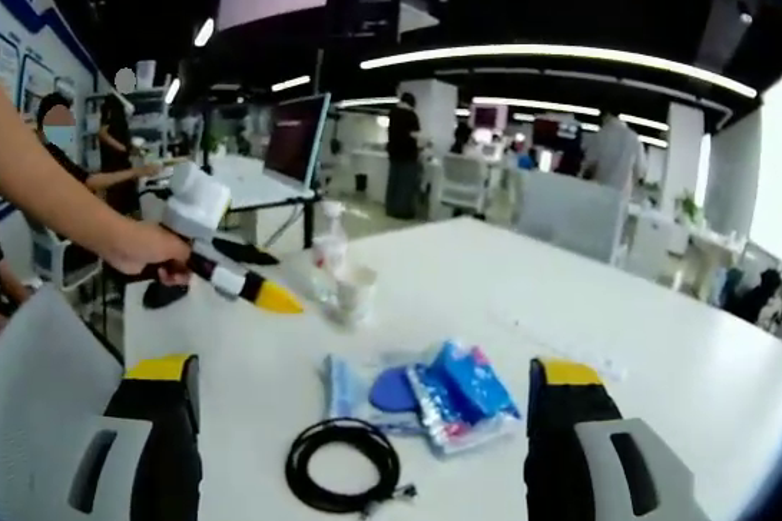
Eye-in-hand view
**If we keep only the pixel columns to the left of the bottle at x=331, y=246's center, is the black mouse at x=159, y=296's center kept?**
yes

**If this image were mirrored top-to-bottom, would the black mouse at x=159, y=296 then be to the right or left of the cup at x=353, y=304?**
left

